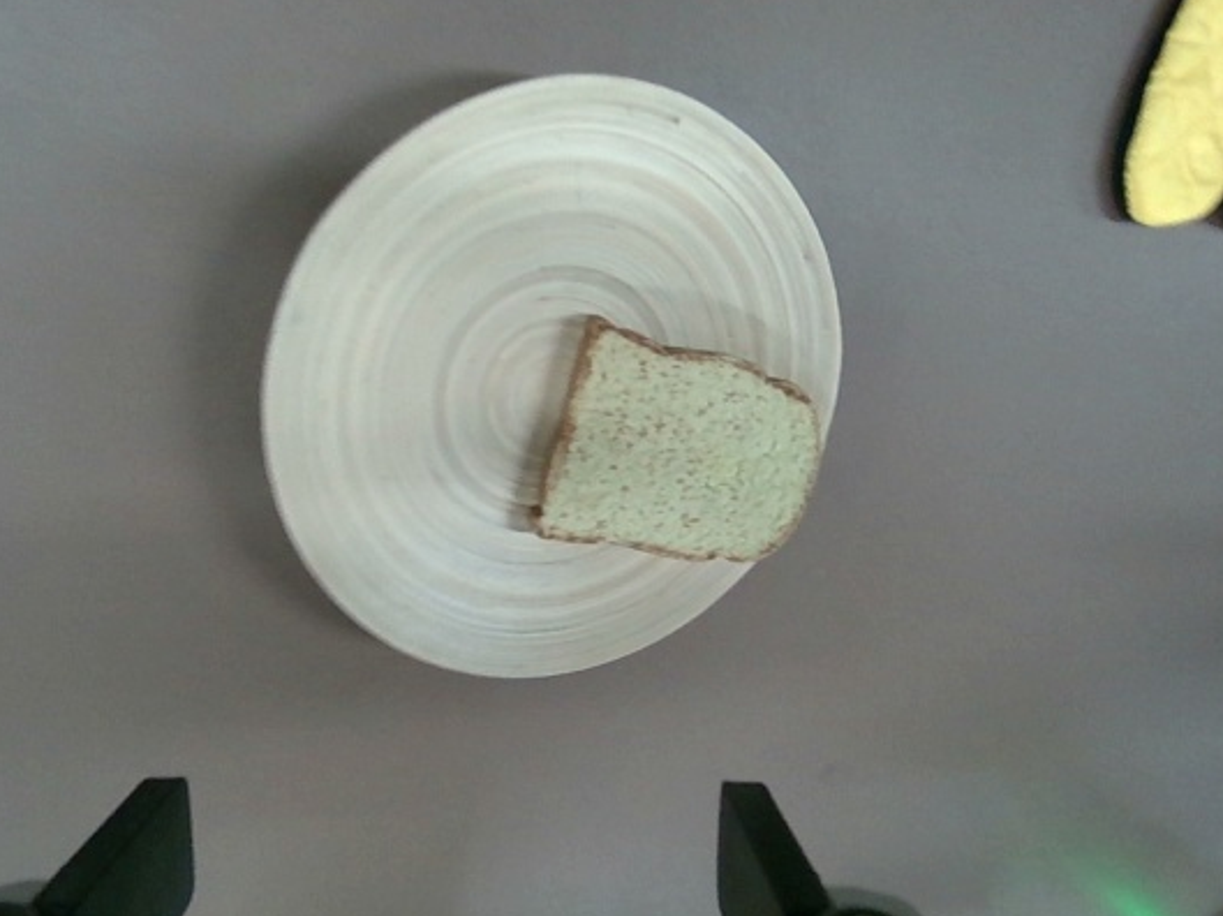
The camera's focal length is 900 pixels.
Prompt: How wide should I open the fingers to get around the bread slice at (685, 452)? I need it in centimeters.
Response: ~14.3 cm

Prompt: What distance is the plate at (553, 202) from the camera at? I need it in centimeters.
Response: ~42.1 cm

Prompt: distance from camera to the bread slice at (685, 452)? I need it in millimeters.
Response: ~476 mm

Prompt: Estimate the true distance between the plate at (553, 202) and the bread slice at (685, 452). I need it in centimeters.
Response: ~14.6 cm

